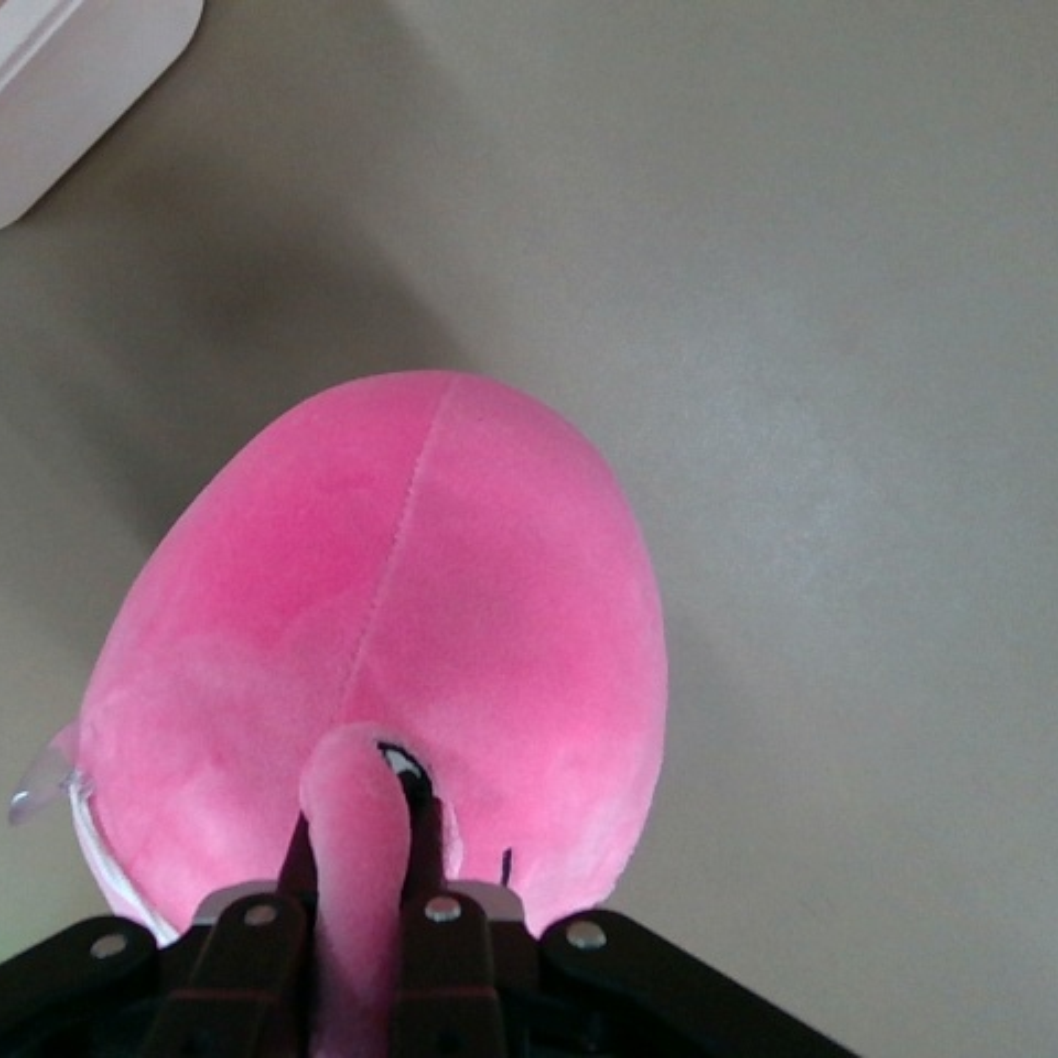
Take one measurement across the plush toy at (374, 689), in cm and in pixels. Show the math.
Actual size: about 14.0 cm
Endpoints: (164, 540), (622, 865)
Size in the image = sqrt((622 - 164)^2 + (865 - 540)^2) = 562 px
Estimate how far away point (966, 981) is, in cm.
47.1
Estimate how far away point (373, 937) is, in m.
0.116
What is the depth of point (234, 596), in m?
0.191
